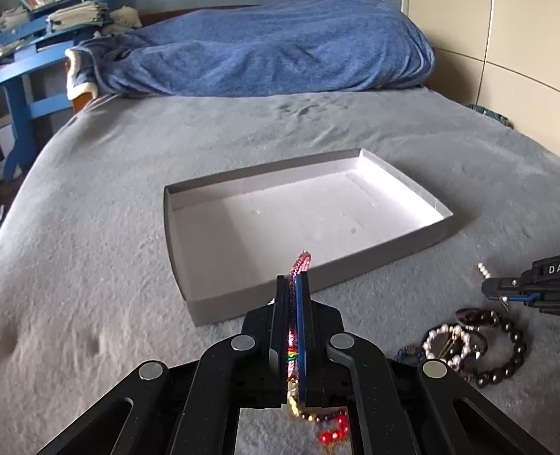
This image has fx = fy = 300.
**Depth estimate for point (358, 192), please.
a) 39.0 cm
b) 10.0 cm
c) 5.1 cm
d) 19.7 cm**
a

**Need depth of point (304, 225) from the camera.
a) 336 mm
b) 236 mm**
a

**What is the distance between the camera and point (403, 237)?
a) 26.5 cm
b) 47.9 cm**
a

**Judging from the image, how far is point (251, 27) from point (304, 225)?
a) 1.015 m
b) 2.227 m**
a

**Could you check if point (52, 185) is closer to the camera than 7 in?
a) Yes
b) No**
b

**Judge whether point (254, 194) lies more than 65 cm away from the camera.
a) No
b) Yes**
a

